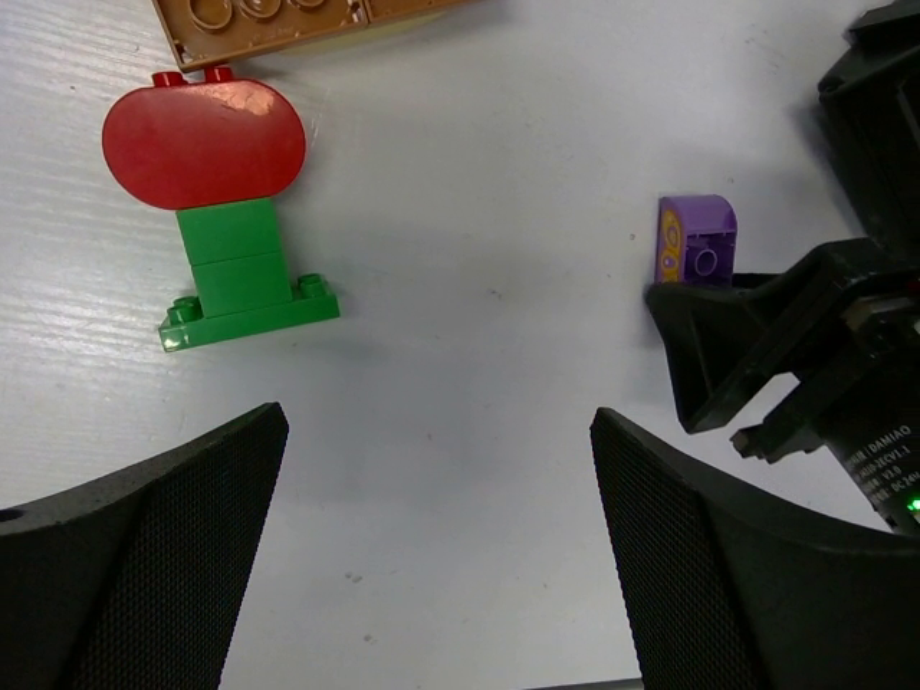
Q: If only the gripper can be moved, which way, left or right, should it go in the camera image to line up with the purple lego near <697, 226>?
A: Right
Q: After turning this image a quarter turn clockwise, is the purple lego near <697, 226> above or below the green lego near <247, 298>?
A: Below
Q: Looking at this photo directly, which side of the picture is the green lego near <247, 298> on, left or right?
A: Left
